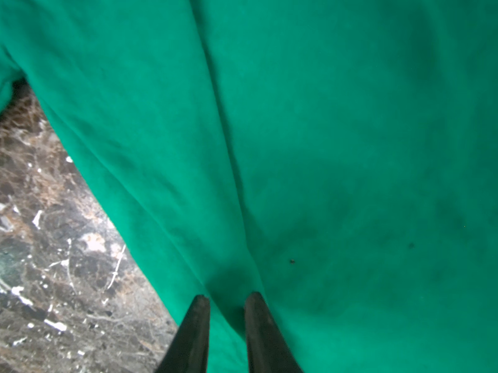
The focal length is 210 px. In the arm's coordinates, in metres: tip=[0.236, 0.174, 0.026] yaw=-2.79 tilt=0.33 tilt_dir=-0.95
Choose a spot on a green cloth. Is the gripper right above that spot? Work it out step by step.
Green cloth: pixel (270, 132)
Going straight down, the gripper lands at: (229, 297)
Error right in the picture ≈ 0.017 m
Error up in the picture ≈ 0.073 m
Picture right, in the arm's axes = (cos(yaw), sin(yaw)) = (cos(-2.79), sin(-2.79)) = (-0.939, -0.344)
Picture up, in the arm's axes = (-sin(yaw), cos(yaw)) = (0.344, -0.939)
Move = error right · picture right + error up · picture up = 0.017 · (-0.939, -0.344) + 0.073 · (0.344, -0.939) = (0.009, -0.074) m
New position = tip + move = (0.236, 0.174) + (0.009, -0.074) = (0.245, 0.100) m
Length of the move = √(0.009² + (-0.074)²) = 0.075 m
Lined up (within 0.02 m)? 0.075 ≥ 0.02, so no
